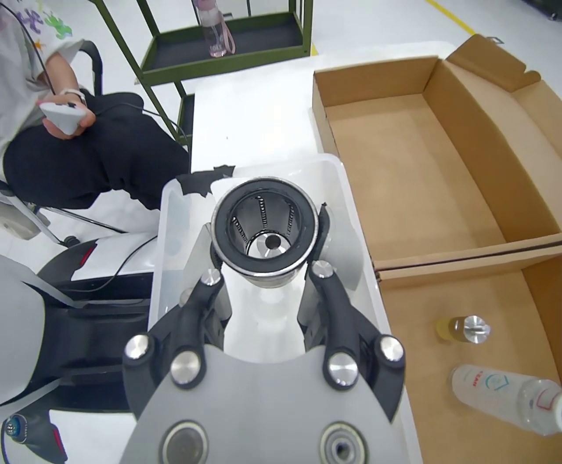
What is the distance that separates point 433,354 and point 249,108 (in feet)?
1.548

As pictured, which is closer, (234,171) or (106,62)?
(234,171)

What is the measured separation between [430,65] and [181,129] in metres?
1.000

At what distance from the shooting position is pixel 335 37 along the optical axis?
1.449 m

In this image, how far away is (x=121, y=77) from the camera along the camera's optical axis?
1.538 metres

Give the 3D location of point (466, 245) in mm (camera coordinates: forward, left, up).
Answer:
(248, -243, -31)

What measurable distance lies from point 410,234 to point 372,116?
0.718 ft

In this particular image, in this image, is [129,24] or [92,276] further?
[129,24]

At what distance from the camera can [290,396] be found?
5.1 cm

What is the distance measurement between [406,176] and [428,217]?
0.227 feet

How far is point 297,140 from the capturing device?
35.9cm

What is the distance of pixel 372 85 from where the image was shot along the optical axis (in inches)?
13.66

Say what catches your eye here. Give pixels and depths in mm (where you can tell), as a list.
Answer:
- filter (264, 233)
- bin (351, 205): 193 mm

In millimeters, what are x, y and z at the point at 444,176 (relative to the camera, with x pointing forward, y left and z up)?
(290, -249, 64)

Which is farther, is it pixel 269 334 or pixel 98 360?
pixel 98 360

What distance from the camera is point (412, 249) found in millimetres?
256

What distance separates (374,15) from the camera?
154.7 cm

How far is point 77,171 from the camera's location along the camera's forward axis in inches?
16.09
